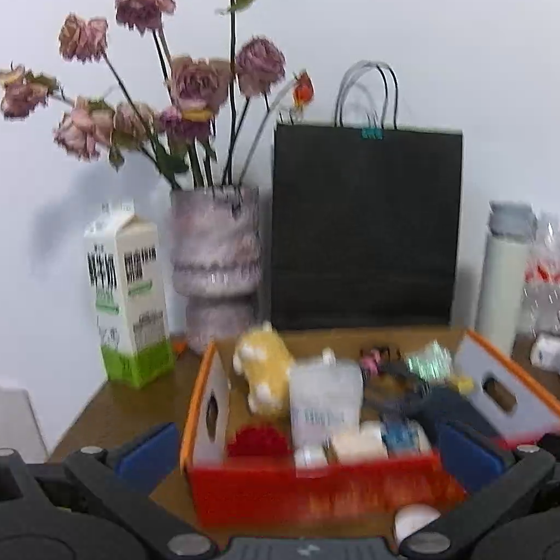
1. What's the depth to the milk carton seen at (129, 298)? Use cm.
45 cm
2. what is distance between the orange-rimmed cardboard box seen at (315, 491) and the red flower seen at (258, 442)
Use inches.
4 in
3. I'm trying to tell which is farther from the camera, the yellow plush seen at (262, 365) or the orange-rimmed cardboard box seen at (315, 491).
The yellow plush
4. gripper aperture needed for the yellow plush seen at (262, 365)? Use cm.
6 cm
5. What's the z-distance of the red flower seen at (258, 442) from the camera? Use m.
0.35 m
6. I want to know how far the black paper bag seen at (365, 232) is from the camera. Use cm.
52 cm
